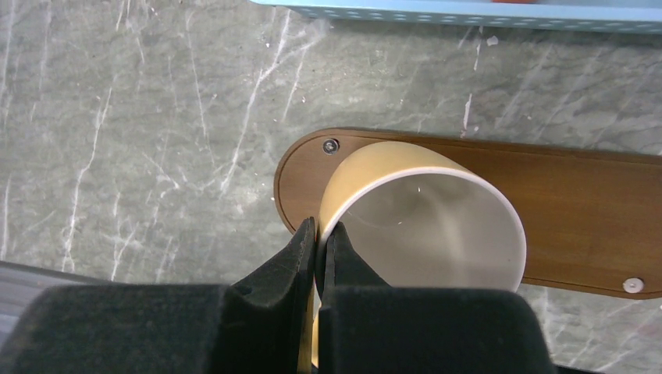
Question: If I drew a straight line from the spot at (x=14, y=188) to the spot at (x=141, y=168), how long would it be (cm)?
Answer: 16.1 cm.

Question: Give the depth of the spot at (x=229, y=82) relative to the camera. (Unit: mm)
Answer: 277 mm.

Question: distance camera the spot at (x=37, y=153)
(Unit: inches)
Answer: 13.1 in.

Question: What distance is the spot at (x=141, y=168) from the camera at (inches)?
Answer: 12.4 in.

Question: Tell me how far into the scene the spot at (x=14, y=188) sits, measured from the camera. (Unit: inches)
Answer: 13.8 in.

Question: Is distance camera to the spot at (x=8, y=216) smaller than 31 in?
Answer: Yes.

